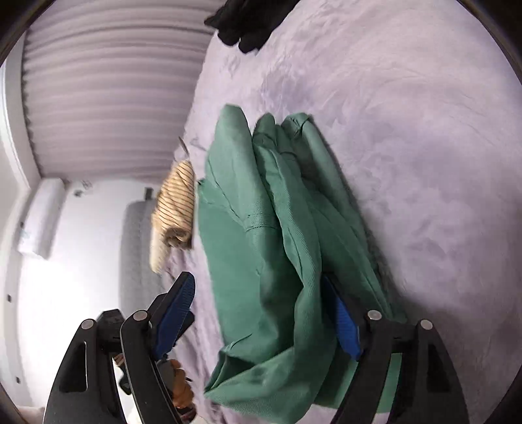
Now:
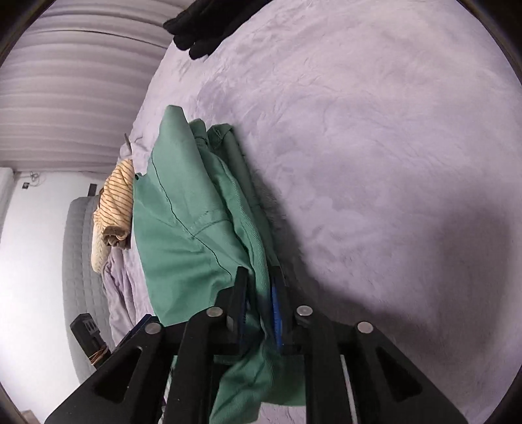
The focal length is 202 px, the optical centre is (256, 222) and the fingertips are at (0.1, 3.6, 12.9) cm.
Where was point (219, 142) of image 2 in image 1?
[297, 132]
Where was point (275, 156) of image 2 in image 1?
[370, 144]
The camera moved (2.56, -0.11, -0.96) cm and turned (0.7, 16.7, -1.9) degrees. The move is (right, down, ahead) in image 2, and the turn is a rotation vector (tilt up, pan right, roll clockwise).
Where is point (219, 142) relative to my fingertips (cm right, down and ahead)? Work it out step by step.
Same point in image 1: (297, 132)
Lens distortion: too large to triangulate
Estimated depth ~ 15.7 cm
Right of the camera ~ -3.1 cm
Down from the camera ~ -6.7 cm
From the fingertips = (right, down, depth) - fingertips = (-3.1, -6.7, 15.7) - (0.1, 3.6, 12.9) = (-3.2, -10.3, 2.8) cm
Is that point where the fingertips would close? no
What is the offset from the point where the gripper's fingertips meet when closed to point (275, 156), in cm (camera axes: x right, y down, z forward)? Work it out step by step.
Same point in image 1: (370, 144)
Lens distortion: too large to triangulate
Estimated depth ~ 12.4 cm
Right of the camera ~ 1.2 cm
Down from the camera ~ -4.3 cm
From the fingertips = (right, down, depth) - fingertips = (1.2, -4.3, 12.4) - (0.1, 3.6, 12.9) = (1.1, -7.9, -0.5) cm
Is that point where the fingertips would close? no
